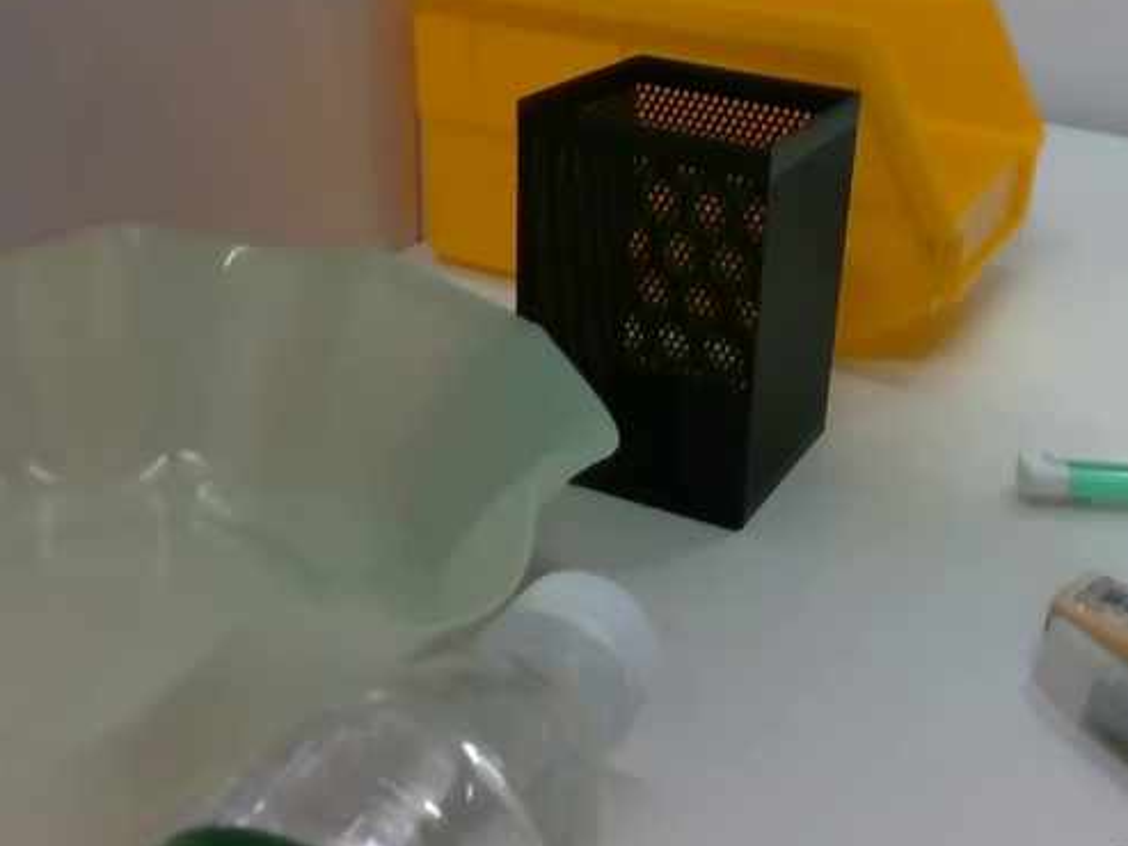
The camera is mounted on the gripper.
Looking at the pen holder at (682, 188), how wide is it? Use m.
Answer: 0.094 m
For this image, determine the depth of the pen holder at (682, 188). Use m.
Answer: 0.347 m
